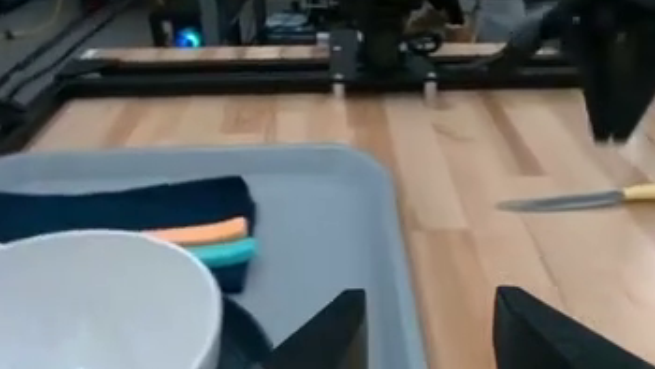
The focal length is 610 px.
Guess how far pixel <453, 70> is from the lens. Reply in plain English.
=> The camera sees pixel <453, 70> at a depth of 0.715 meters.
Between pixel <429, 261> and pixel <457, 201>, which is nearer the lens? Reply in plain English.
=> When pixel <457, 201> and pixel <429, 261> are compared by distance to the camera, the closer is pixel <429, 261>.
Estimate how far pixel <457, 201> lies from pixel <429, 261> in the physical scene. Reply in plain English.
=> Between pixel <429, 261> and pixel <457, 201>, the distance is 0.088 meters.
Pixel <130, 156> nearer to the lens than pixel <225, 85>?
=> yes
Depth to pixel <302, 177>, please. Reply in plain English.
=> In camera coordinates, pixel <302, 177> has a depth of 0.541 meters.
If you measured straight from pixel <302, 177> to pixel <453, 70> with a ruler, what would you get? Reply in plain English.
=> The 3D distance between pixel <302, 177> and pixel <453, 70> comes to 0.276 meters.
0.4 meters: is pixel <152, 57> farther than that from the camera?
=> yes
